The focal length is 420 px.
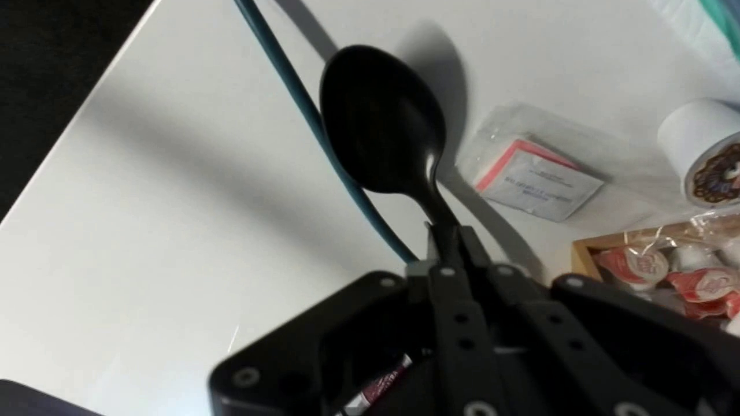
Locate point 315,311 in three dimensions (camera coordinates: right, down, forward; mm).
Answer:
(-15, 26, 106)

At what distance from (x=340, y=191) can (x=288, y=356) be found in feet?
0.676

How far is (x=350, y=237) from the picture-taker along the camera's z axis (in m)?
0.320

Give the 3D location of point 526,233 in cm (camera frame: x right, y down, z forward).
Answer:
(10.9, 1.7, 30.4)

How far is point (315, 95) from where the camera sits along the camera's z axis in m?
0.244

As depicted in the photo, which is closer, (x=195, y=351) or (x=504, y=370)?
(x=504, y=370)

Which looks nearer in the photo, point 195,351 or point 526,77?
point 526,77

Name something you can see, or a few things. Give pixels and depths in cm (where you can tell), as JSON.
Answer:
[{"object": "clear packet", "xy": [541, 181]}, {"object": "small pod", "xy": [700, 153], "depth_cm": 21.2}]

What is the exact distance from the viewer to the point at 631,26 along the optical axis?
21.4 centimetres

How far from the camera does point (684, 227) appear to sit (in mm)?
288

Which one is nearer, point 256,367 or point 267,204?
point 256,367

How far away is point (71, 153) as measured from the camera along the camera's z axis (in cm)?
28.7

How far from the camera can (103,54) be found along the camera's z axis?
1.163m

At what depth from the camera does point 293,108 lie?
0.254m

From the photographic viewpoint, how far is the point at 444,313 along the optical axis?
0.099 metres

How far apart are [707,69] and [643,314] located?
0.191 m

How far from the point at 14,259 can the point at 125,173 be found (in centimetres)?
16.6

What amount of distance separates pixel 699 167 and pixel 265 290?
0.314m
